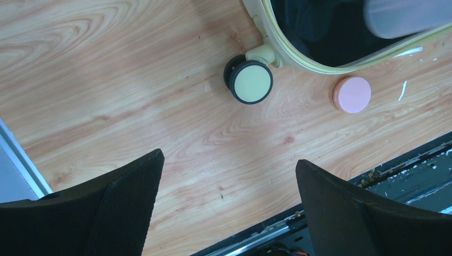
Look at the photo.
Range to the pink disc? Tell me briefly.
About 13.5 inches from the camera.
Give me the direct distance from the wheel @ [247, 74] to the pink disc @ [352, 90]. Tell me briefly.
Roughly 7.0 inches in a straight line.
Tell me the width of the wheel in the real world. Answer in a sentence.
I'd say 2.7 inches.
Please tell me the depth of the wheel as seen from the camera. Tell me briefly.
Roughly 10.8 inches from the viewpoint.
Could a parallel gripper set to 0.97 inches close around the pink disc?
nope
